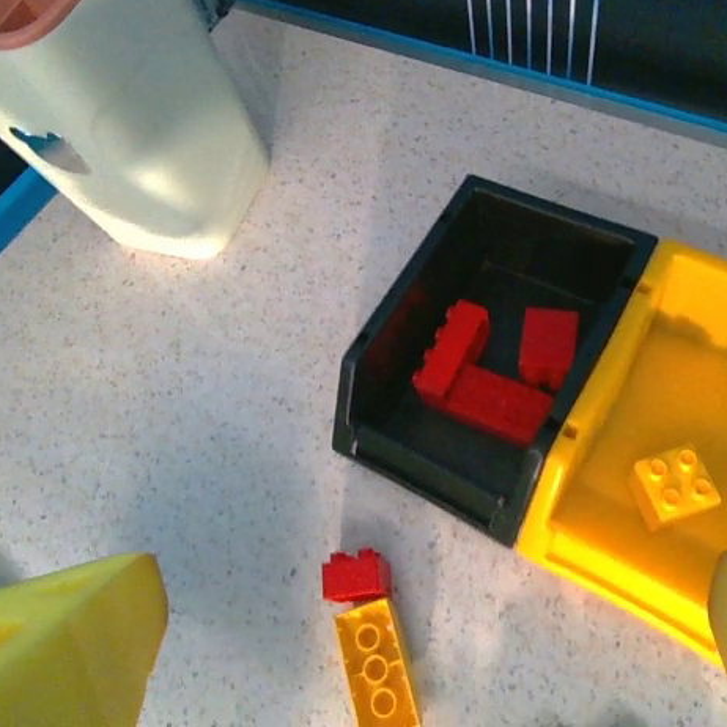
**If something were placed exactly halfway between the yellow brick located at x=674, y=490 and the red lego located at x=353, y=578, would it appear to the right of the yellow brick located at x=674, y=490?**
no

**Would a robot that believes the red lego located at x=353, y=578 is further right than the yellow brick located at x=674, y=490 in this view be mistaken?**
yes

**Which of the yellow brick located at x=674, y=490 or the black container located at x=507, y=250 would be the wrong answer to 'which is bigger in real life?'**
the yellow brick

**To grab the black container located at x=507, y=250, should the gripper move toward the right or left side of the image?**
right

